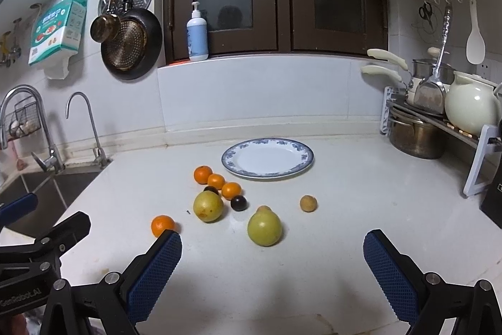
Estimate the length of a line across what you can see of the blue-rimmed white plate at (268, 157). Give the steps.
Real size ≈ 21.7 cm
Edge pixels: (221, 160), (314, 157)
Size in pixels = √((314 − 221)² + (160 − 157)²) = 93 px
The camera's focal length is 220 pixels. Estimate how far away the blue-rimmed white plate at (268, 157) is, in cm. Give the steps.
Distance from the camera = focal length × real size ÷ size in pixels = 220 × 21.7 ÷ 93 = 51.3 cm
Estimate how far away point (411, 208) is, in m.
0.345
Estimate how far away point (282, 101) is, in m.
0.632
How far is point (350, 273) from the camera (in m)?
0.242
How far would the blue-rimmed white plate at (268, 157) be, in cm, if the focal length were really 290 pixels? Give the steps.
Distance from the camera = focal length × real size ÷ size in pixels = 290 × 21.7 ÷ 93 = 67.7 cm
